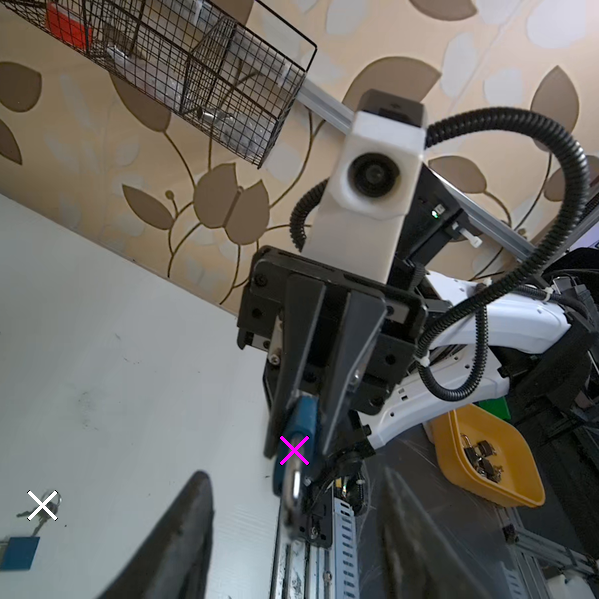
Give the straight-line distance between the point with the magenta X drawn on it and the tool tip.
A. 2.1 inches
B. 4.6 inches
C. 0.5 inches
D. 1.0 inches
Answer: C
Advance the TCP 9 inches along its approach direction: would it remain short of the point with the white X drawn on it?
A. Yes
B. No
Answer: B
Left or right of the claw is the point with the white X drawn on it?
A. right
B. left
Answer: B
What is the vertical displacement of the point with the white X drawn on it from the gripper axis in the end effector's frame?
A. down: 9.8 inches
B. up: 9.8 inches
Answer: A
